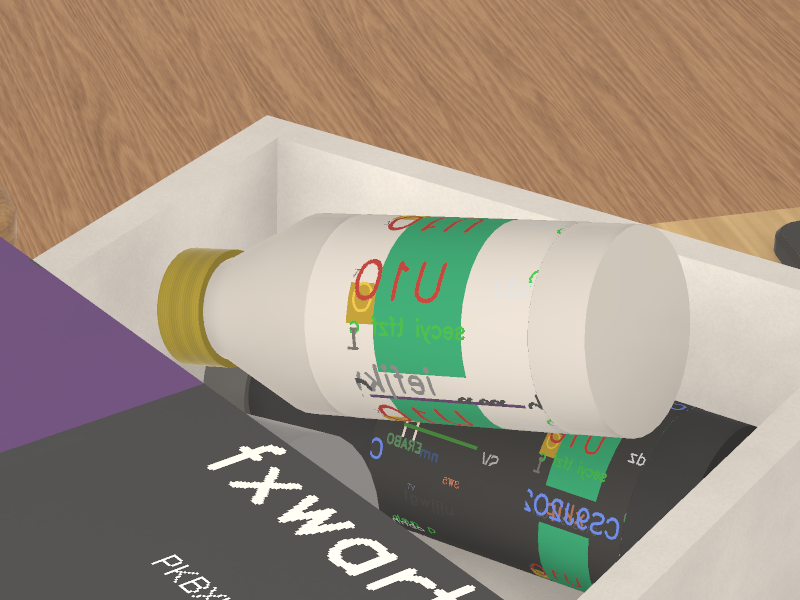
**Question:** What's your best estimate of how long the bottle at (444, 320) is in mm? Answer in JSON.
**Answer:** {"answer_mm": 136}

**Question:** Estimate the camera's range to the bottle at (444, 320). Use mm. Answer in JSON.
**Answer:** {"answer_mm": 727}

**Question:** To pick up the bottle at (444, 320), how wide is it across in mm? Answer in JSON.
**Answer:** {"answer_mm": 49}

